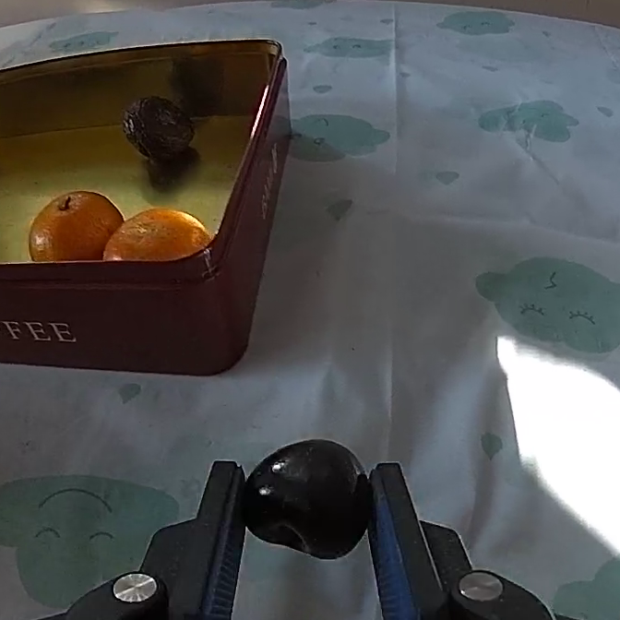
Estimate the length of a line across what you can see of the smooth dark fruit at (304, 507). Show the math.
Physical size ≈ 2.4 cm
Edges: (292, 549), (326, 440)
Size in pixels = √((326 - 292)² + (549 - 440)²) = 114 px
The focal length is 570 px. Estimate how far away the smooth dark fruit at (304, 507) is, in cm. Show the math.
Depth = focal length · physical size / size in pixels = 570 · 2.4 / 114 = 12.0 cm
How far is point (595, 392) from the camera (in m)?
0.179
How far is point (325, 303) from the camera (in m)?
0.211
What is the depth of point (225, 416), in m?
0.182
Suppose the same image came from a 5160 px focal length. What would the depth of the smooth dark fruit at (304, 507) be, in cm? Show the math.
Depth = focal length · physical size / size in pixels = 5160 · 2.4 / 114 = 108.6 cm
